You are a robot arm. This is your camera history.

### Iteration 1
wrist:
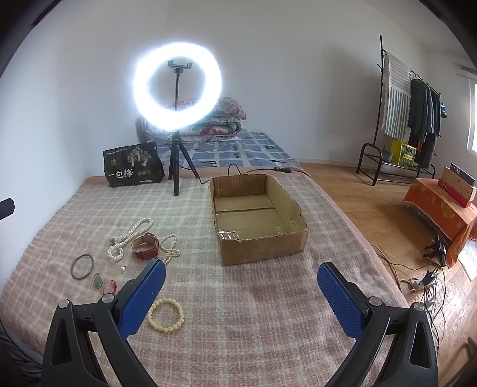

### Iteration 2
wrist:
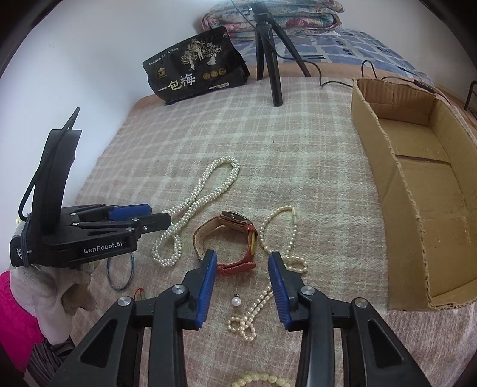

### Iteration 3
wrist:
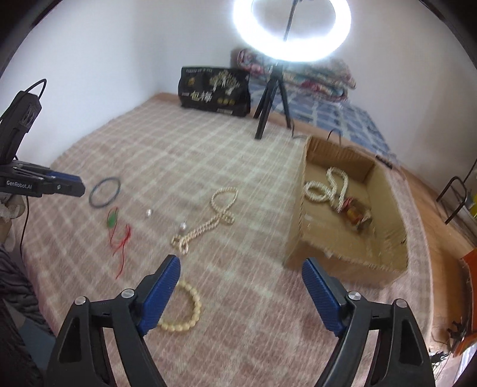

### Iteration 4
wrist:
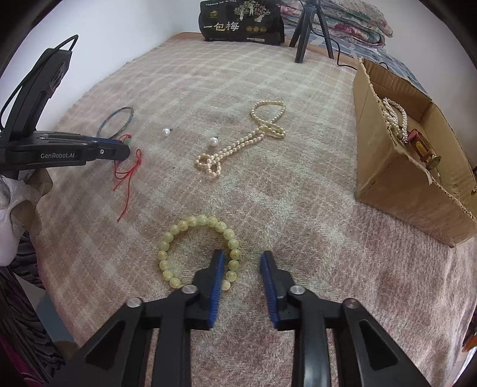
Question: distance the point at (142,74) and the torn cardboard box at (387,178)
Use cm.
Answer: 44.8

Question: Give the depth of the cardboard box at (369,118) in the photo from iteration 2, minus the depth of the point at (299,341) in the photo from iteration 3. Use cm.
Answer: -2.1

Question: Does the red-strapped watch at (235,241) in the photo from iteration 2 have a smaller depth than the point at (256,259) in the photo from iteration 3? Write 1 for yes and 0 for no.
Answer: 1

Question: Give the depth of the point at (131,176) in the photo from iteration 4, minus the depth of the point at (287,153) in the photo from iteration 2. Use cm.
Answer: -5.2

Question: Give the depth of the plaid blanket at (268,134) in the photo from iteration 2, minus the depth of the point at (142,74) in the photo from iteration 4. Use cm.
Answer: -4.1

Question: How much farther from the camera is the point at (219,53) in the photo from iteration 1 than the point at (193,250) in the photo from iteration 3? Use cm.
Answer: 102.2

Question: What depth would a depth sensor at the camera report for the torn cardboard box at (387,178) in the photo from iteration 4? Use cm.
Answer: 9.6

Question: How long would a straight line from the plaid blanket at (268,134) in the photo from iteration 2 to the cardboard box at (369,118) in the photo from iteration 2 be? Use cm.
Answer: 13.7

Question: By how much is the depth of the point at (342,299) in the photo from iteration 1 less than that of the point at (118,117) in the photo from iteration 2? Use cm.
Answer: 37.4

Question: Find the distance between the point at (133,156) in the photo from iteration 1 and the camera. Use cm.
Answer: 56.2

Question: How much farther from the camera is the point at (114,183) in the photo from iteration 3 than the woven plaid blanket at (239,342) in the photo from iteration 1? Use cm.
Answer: 7.7

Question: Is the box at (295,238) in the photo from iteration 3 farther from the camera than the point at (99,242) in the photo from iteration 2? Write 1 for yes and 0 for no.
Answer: 1

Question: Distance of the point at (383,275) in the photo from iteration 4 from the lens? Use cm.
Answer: 10.5

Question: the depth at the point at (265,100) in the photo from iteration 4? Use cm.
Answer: 19.0

